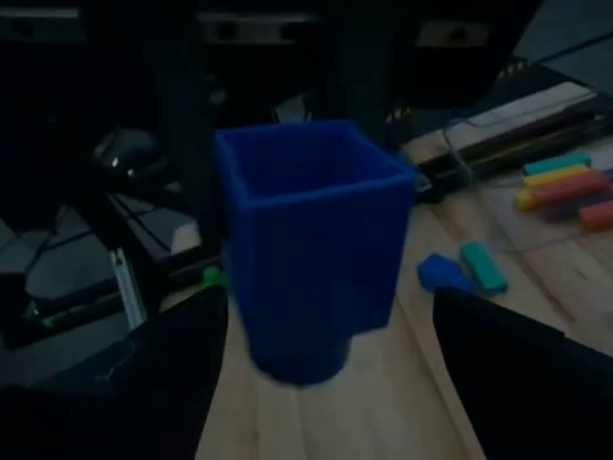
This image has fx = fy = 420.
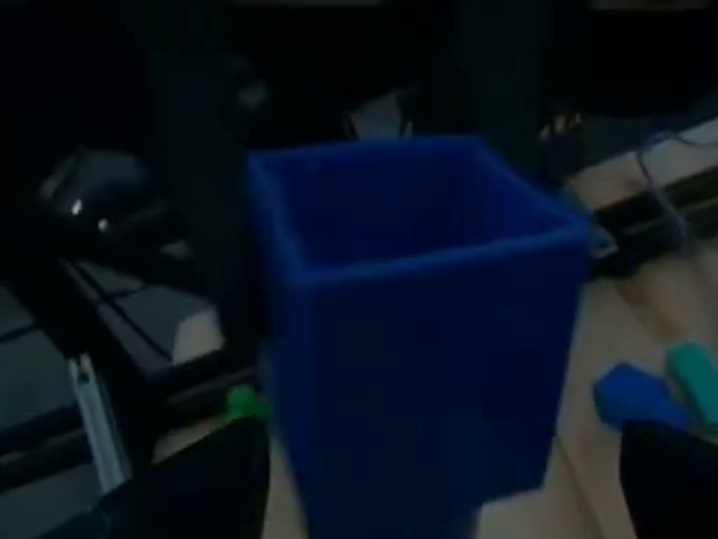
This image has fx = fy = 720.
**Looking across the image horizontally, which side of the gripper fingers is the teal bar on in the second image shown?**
right

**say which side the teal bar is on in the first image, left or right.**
right

